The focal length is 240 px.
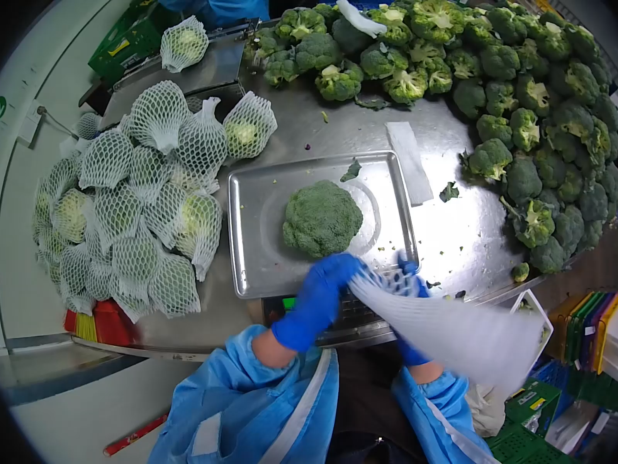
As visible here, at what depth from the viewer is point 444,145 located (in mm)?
549

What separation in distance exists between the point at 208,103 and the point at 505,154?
27.77 inches

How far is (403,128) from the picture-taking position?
54.9cm

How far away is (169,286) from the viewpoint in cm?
43.9

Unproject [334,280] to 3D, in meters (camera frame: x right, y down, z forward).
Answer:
(0.029, 0.056, 0.272)

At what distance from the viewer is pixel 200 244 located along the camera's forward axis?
0.431 metres

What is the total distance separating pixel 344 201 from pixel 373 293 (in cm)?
14.8

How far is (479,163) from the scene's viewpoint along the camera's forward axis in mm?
461

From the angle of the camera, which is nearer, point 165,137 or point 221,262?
point 165,137

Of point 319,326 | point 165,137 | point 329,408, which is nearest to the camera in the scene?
point 329,408

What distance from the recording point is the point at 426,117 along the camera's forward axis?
0.563 meters

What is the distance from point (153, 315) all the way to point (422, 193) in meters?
0.762

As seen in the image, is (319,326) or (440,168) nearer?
(319,326)

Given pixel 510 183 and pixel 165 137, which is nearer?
pixel 165 137

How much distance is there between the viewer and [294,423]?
0.596ft

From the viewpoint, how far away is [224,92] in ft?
1.736

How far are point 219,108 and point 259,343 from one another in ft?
1.845

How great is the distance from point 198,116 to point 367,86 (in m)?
0.483

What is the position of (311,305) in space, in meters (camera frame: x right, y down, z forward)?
(0.002, 0.089, 0.278)

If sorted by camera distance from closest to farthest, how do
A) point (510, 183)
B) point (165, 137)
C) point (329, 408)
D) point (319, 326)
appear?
1. point (329, 408)
2. point (319, 326)
3. point (165, 137)
4. point (510, 183)

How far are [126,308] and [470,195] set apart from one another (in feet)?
3.068

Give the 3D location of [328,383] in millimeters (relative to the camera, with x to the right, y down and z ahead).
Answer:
(23, 196, 260)

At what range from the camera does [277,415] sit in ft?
0.610
